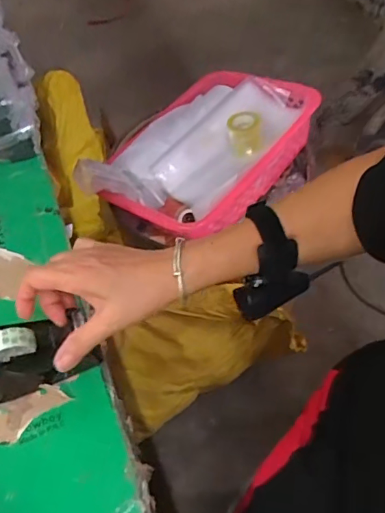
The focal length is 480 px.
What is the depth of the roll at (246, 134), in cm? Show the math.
Edges: (244, 111), (244, 157)
Real size: about 7.4 cm
Size in the image = 157 - 111 = 46 px
Distance = focal length * real size / size in the image = 480 * 7.4 / 46 = 77.2 cm
